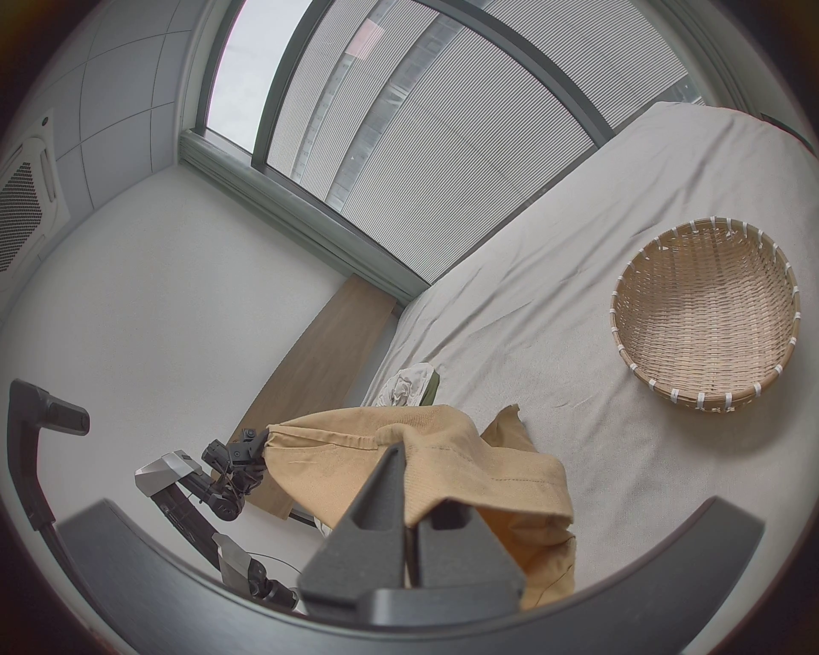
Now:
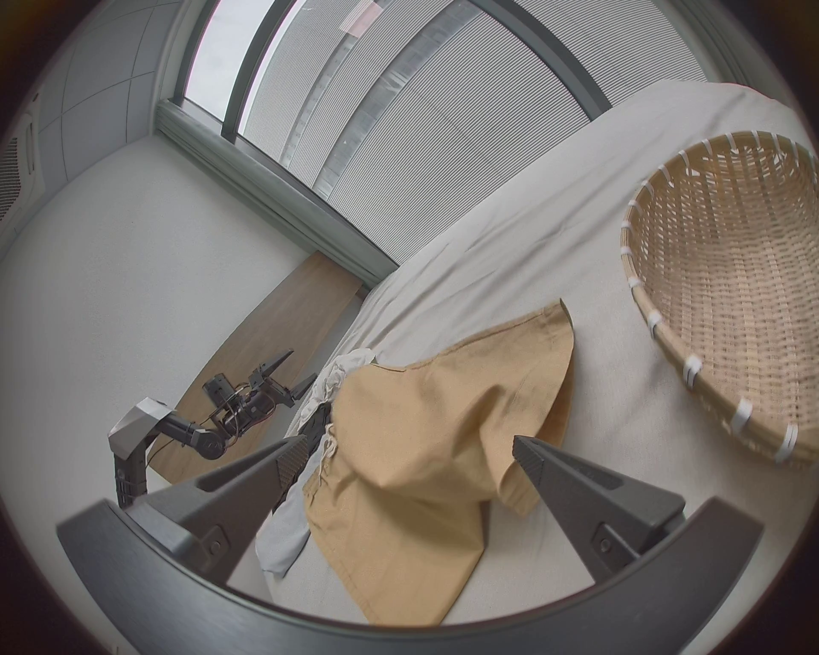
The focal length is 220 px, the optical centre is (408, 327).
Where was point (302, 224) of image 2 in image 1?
[340, 250]
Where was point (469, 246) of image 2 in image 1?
[504, 275]
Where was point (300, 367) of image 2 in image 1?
[351, 380]
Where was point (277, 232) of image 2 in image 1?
[314, 258]
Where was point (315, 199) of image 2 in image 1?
[350, 227]
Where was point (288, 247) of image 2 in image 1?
[326, 271]
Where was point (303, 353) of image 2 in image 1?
[352, 368]
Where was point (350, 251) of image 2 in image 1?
[385, 273]
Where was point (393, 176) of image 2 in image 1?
[422, 205]
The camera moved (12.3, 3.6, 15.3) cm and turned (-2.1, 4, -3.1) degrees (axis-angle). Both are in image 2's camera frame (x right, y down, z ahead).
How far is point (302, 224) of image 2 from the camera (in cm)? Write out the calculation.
Match in image 1: (340, 250)
Lens distortion: too large to triangulate
Depth ~ 121.0 cm
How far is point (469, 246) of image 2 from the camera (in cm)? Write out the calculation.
Match in image 1: (504, 275)
Lens distortion: small
Without the rotation = (504, 275) rotated by (2.1, -4, 3.1) degrees = (490, 273)
Shift in y = 273 - 246 = 27 px
Pixels from centre = 273 - 327 = -54 px
Depth = (focal length * move down - pixels from centre * move ahead) / shift = (220 * 3.6 - (-54) * 15.3) / 27 = (792 - (-826.2)) / 27 = 1618.2 / 27 = 59.9 cm
